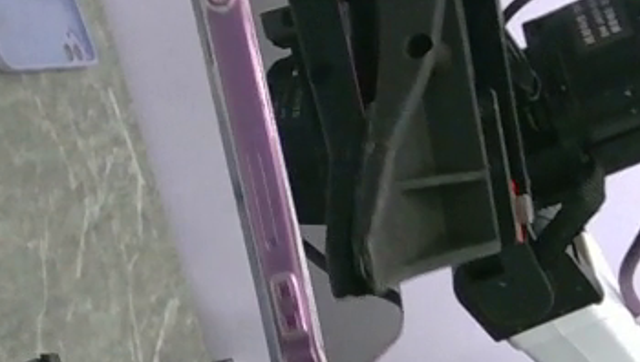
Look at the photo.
Operator: What depth does the camera see the phone located at (249, 154) at?
Robot: around 15.5 cm
Operator: Depth reading at point (527, 267)?
Robot: around 35.3 cm
Operator: what is distance of point (136, 74) to the camera
Robot: around 87.6 cm
Operator: Who's farther from the camera here, point (348, 255) or point (10, 278)?
Robot: point (10, 278)
Operator: For this image, determine the depth of point (578, 68).
Robot: around 31.7 cm
Operator: i need the depth for point (282, 31)
Robot: around 27.0 cm
